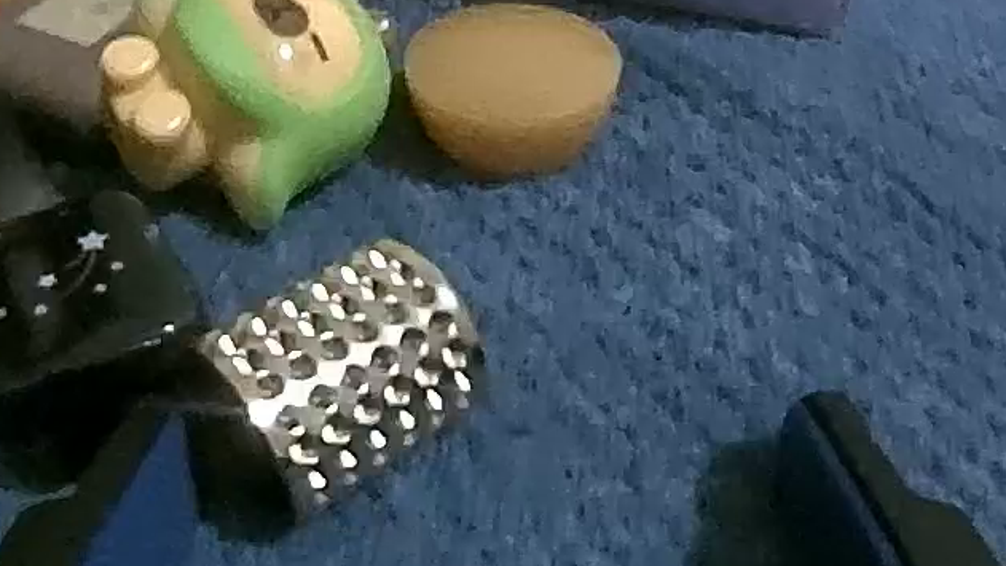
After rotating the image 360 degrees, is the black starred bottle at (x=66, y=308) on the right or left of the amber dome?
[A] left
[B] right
A
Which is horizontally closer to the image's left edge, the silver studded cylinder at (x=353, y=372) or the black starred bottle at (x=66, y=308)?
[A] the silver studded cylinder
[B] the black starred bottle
B
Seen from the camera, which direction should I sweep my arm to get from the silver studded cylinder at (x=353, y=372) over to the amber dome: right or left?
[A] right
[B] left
A
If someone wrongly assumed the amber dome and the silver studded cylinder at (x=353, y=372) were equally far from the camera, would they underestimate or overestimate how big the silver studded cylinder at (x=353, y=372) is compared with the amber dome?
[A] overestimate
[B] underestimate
A
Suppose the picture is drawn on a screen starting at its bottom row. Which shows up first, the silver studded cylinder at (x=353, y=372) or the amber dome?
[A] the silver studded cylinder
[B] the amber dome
A
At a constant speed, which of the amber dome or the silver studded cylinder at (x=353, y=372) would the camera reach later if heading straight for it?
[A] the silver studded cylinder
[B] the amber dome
B
